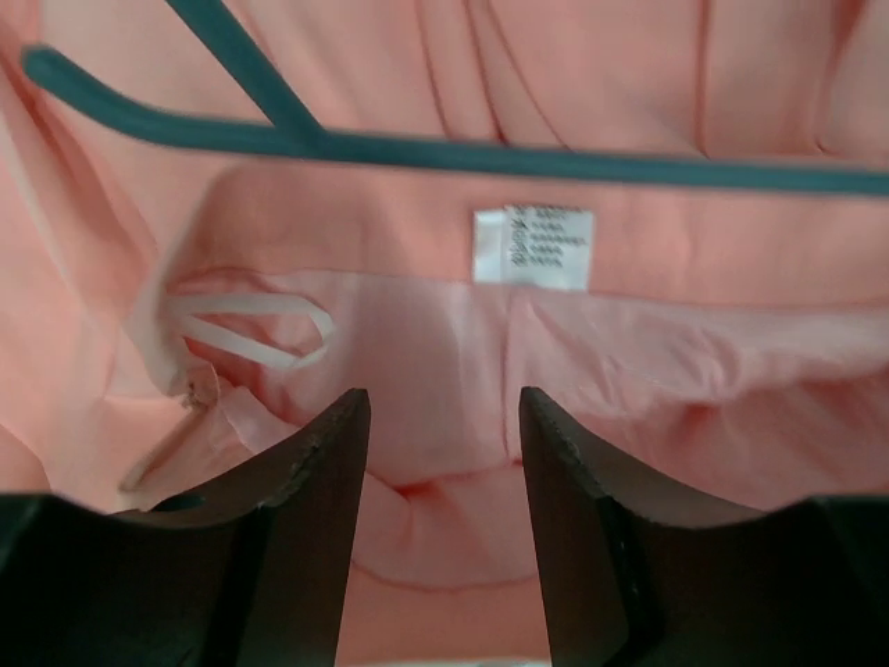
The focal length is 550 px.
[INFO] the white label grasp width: 3 centimeters
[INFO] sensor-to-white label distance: 21 centimeters
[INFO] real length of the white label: 4 centimeters
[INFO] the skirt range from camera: 20 centimeters
